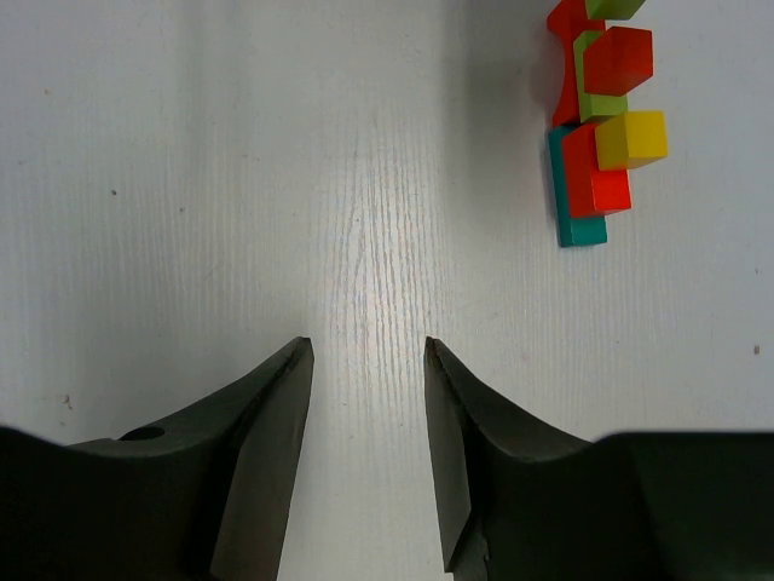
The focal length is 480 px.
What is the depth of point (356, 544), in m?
0.266
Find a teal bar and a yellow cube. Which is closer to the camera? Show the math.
Teal bar: pixel (587, 230), depth ~ 29.1 cm
Yellow cube: pixel (630, 139), depth ~ 24.3 cm
Depths: 24.3 < 29.1
Closer to the camera: yellow cube
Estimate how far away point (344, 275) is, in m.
0.270
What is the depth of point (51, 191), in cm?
24.0
